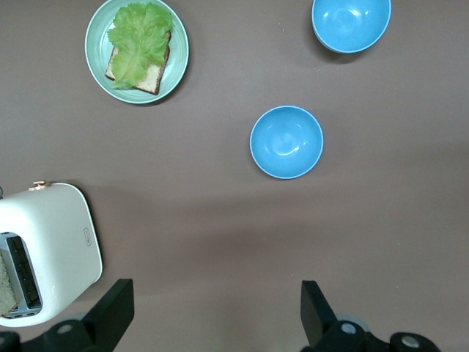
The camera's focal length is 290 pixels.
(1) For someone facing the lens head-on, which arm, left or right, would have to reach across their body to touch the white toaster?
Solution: Left.
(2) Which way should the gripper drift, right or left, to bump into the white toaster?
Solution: Left.
